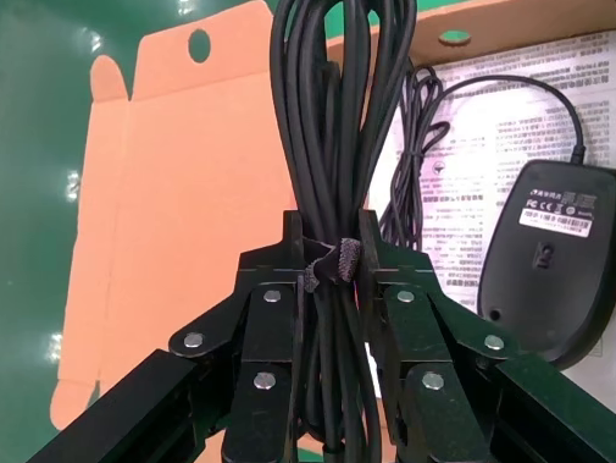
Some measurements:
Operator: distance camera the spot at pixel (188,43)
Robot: about 0.445 m
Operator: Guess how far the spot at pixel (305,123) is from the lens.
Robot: about 0.154 m
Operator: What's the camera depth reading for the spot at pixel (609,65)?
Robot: about 0.255 m
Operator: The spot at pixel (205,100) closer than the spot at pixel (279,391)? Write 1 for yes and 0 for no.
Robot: 0
